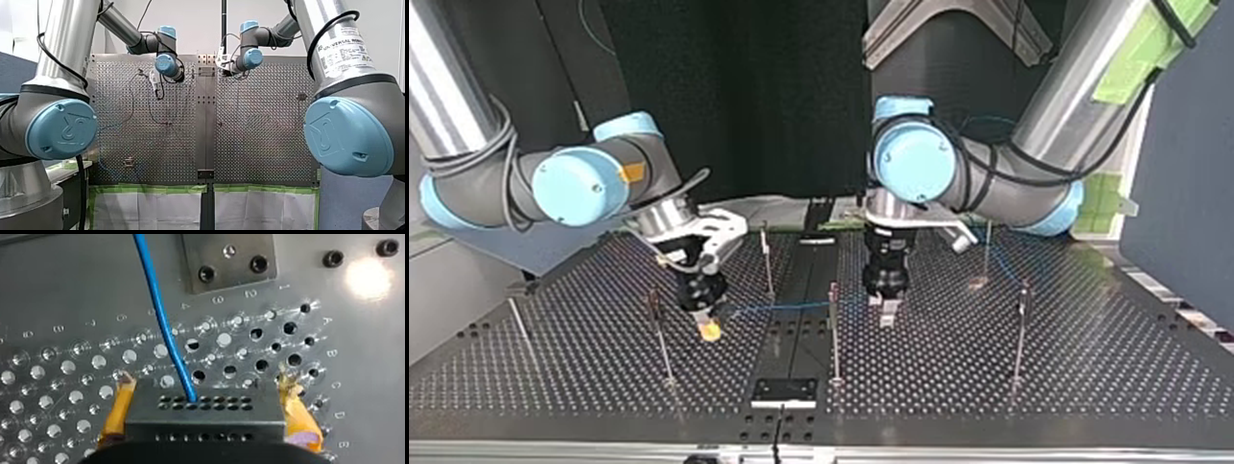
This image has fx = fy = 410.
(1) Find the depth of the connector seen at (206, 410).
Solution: Its depth is about 0.111 m.
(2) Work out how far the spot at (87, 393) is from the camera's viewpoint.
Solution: It's roughly 0.276 m from the lens.
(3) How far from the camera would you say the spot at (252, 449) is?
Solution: I'd estimate 0.088 m.
